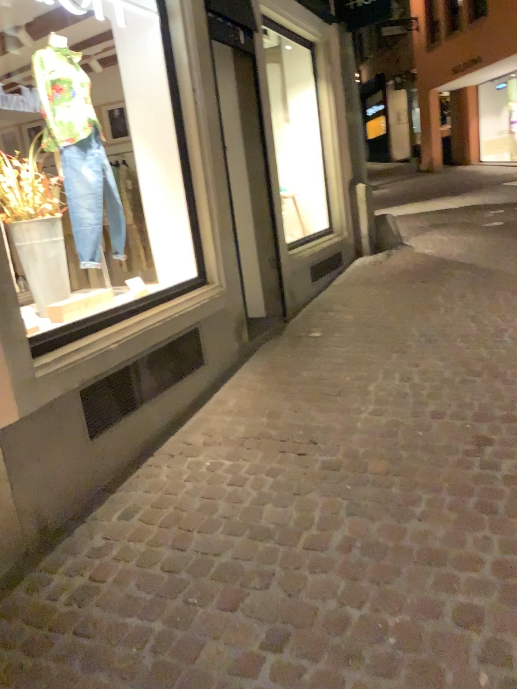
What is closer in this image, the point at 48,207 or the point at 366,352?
the point at 48,207

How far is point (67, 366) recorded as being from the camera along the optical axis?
2479mm

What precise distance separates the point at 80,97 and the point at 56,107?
0.54 ft

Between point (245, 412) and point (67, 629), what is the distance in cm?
156

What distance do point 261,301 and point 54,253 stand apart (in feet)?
6.39

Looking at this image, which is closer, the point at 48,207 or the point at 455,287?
the point at 48,207

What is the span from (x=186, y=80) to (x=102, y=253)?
1191mm

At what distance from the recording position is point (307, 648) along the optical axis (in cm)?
163

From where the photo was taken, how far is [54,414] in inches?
94.1

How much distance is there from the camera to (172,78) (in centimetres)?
360

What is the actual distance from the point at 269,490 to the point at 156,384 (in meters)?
1.01

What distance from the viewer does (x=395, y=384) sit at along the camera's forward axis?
325 cm

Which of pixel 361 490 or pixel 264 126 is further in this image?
pixel 264 126

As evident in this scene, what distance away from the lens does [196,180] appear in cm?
371

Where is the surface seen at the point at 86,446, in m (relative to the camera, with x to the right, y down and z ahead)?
(-0.77, 0.49, 2.57)

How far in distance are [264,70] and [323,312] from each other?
198 centimetres

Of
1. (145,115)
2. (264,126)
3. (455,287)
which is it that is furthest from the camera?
(455,287)

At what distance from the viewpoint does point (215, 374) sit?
12.2ft

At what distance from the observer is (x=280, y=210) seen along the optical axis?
16.1ft

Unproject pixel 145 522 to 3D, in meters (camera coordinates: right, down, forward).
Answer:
(-0.46, 0.75, 2.33)

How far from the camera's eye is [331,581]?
1862mm

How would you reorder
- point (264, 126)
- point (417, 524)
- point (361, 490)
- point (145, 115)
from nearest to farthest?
point (417, 524), point (361, 490), point (145, 115), point (264, 126)

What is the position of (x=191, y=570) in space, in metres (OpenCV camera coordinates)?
(-0.23, 0.82, 2.02)
